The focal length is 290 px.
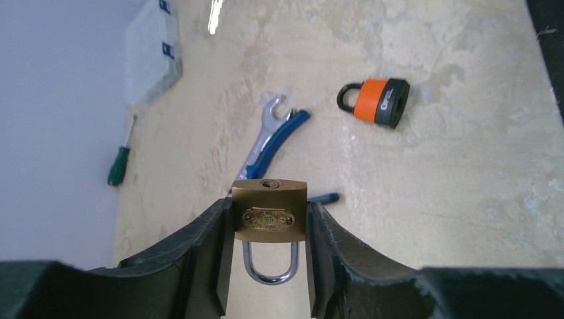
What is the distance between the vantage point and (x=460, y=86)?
0.250 metres

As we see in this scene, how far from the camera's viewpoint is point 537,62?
22.1 cm

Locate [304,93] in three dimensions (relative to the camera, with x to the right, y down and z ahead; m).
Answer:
(0.022, -0.085, 0.353)

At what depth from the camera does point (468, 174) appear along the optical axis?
235mm

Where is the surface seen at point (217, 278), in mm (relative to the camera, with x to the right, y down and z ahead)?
(-27, 46, 113)

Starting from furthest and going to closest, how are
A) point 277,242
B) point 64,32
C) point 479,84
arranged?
1. point 64,32
2. point 479,84
3. point 277,242

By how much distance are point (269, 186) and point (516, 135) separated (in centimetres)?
20.8

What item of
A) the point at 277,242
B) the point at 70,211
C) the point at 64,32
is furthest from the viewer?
the point at 64,32

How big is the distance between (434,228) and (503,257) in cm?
5.0

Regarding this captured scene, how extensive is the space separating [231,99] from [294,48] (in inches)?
4.91

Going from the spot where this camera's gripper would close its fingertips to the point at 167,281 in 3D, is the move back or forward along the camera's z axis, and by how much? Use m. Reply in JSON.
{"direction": "back", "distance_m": 0.083}

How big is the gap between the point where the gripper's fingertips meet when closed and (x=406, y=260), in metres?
0.167

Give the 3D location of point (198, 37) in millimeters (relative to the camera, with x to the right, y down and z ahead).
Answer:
(-163, -230, 527)

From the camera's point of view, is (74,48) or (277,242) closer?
(277,242)

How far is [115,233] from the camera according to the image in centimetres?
59.0

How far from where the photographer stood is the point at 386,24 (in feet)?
0.995

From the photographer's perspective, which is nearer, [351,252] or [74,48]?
[351,252]

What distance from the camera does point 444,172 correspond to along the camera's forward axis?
246 millimetres

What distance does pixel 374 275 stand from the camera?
6.1 centimetres

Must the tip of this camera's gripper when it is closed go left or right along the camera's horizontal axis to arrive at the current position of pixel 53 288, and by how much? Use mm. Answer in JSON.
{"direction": "left", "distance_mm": 23}

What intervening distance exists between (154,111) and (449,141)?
0.532 metres

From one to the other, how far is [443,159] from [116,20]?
0.774m

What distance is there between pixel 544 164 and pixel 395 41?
171mm

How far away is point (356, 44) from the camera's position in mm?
321

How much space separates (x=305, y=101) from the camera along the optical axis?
1.148 ft

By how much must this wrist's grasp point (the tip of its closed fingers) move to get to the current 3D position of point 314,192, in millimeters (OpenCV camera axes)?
(40, 10, 171)

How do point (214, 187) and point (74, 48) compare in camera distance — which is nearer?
point (214, 187)
